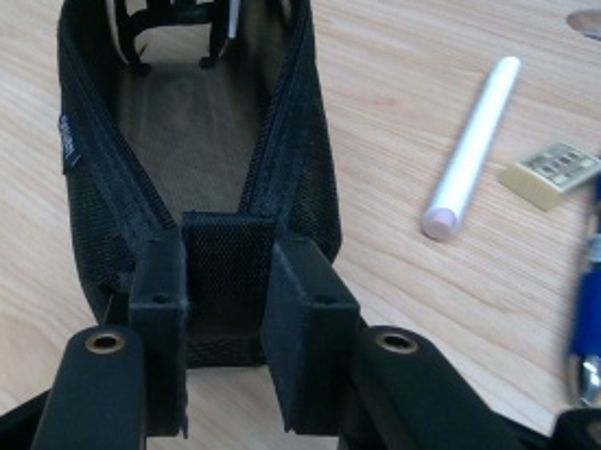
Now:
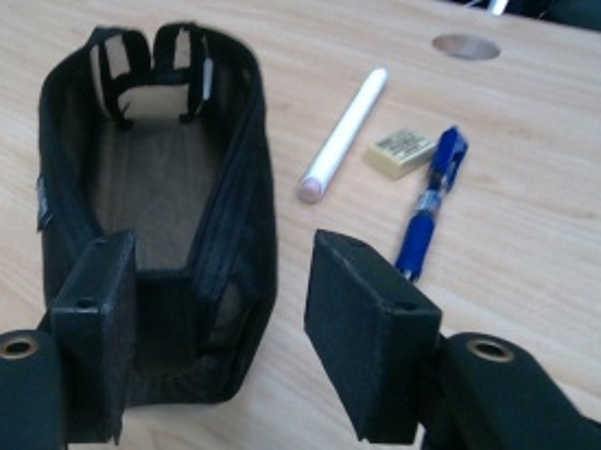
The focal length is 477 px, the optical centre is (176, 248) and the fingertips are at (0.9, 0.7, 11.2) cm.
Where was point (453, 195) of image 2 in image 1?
out of view
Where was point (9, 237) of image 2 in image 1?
[52, 269]
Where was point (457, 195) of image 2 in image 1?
out of view
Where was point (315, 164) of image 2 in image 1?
[443, 188]
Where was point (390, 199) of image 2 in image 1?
[543, 239]
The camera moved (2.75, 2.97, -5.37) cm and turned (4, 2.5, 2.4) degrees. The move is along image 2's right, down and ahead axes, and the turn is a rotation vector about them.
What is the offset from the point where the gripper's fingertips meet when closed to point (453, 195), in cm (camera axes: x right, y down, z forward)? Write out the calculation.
Same point in image 1: out of view, so can't triangulate
Estimated depth ≈ 25.4 cm
Right of the camera ≈ 14.9 cm
Down from the camera ≈ -2.8 cm
From the fingertips = (right, down, depth) − fingertips = (14.9, -2.8, 25.4) − (0.9, 0.7, 11.2) = (14.0, -3.5, 14.2) cm
Between the fingers? no
